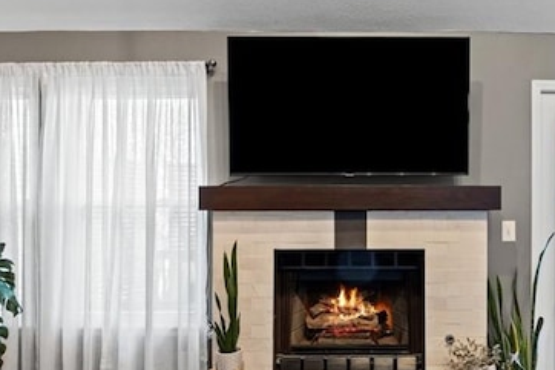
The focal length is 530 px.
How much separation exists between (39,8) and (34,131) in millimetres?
663

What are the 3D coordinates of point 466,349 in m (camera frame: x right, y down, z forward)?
(1.02, 0.88, 2.68)

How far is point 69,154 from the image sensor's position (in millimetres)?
3135

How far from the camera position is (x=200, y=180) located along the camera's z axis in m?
3.04

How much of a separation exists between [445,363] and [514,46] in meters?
1.86

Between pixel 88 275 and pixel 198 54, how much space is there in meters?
1.38

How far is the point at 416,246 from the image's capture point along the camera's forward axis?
2845 mm

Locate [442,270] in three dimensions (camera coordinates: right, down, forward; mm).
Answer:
(917, 478, 2811)

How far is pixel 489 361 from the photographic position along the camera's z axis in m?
2.57

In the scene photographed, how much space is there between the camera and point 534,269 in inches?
114

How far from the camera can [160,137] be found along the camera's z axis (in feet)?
10.0

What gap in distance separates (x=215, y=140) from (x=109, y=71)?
0.68 meters

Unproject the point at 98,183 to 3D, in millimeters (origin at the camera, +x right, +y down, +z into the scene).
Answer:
(-974, 1, 3102)

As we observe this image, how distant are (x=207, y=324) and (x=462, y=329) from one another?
1.42 metres

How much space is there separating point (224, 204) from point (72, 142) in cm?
94

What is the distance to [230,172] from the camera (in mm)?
2982

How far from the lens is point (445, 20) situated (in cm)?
294

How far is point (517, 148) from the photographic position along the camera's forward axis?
9.67 feet
